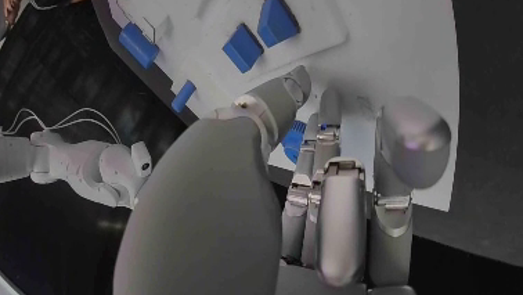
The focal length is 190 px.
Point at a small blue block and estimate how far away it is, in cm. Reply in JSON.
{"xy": [277, 22], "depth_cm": 8.6}
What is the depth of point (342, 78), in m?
0.113
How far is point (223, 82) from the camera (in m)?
0.211
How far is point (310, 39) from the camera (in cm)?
9.6
